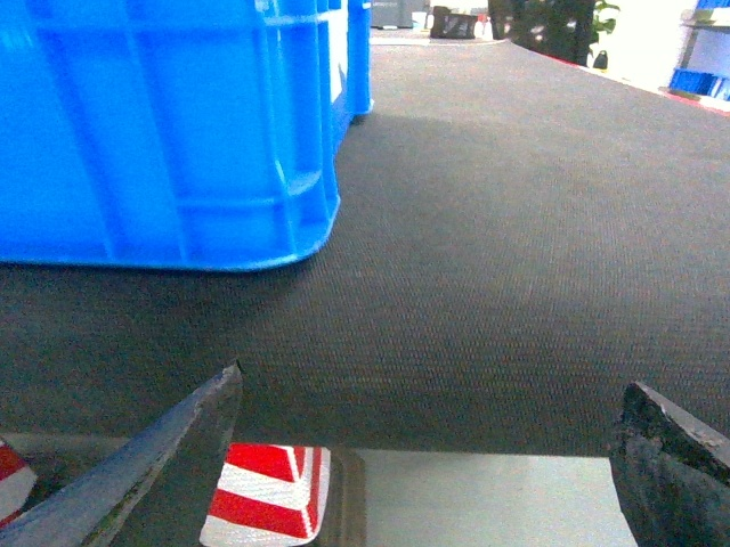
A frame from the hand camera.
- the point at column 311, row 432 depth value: 18.2 cm.
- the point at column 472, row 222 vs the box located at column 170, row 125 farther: The point at column 472, row 222.
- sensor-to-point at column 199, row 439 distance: 8.2 cm.
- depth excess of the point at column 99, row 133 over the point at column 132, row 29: 2.4 cm.
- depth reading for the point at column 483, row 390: 17.6 cm.
